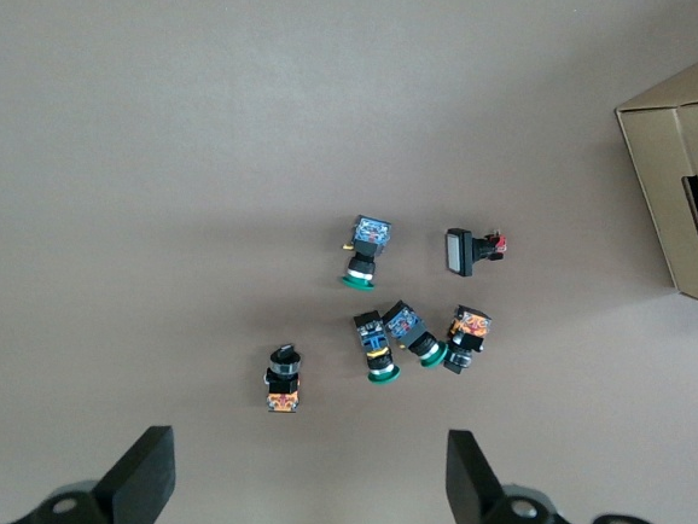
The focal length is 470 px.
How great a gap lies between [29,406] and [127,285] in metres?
0.194

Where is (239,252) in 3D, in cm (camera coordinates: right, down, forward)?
(-12.2, -1.0, 52.0)

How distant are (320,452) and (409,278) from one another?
9.87 inches

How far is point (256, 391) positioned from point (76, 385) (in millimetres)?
209

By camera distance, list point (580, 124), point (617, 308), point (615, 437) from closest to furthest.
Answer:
point (580, 124) → point (617, 308) → point (615, 437)

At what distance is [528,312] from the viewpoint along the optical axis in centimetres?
56.9

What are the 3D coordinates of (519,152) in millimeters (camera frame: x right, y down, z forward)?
(191, -122, 523)

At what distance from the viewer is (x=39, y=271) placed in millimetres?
505

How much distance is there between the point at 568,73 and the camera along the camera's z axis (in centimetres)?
50.7

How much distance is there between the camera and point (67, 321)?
52.0 cm

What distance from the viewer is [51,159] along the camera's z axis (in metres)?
0.480

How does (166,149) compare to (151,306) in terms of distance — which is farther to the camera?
(151,306)

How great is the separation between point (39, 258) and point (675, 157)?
67.1 cm

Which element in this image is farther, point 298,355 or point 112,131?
point 298,355

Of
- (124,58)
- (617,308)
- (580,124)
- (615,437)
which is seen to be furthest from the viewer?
(615,437)

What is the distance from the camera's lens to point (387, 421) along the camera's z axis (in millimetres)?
586

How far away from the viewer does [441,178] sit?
0.521m

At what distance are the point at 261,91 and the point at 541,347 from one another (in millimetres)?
446

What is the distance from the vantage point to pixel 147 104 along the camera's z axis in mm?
477

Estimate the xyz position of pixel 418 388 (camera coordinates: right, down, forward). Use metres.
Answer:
(0.086, 0.157, 0.579)

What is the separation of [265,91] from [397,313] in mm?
279

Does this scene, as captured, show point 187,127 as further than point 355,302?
No

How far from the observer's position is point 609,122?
0.524 m
